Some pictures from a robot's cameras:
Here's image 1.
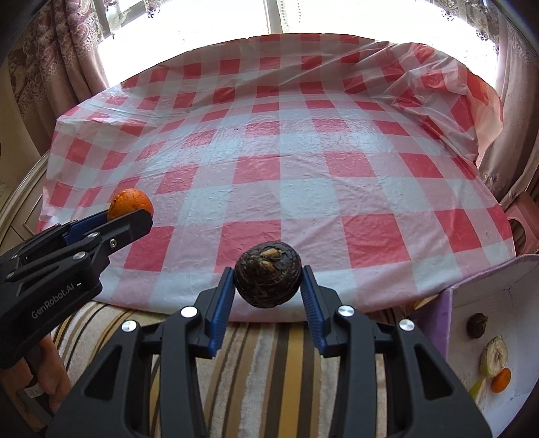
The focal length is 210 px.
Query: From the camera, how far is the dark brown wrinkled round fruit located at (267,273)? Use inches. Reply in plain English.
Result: 4.2 inches from the camera.
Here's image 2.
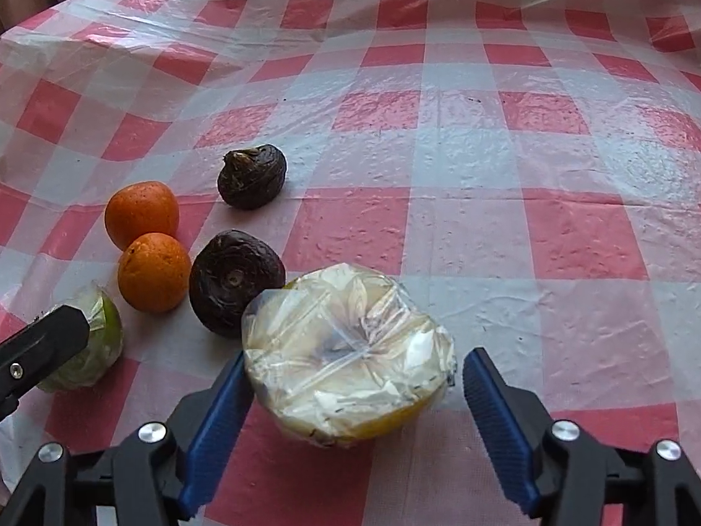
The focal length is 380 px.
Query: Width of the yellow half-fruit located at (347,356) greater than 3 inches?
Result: no
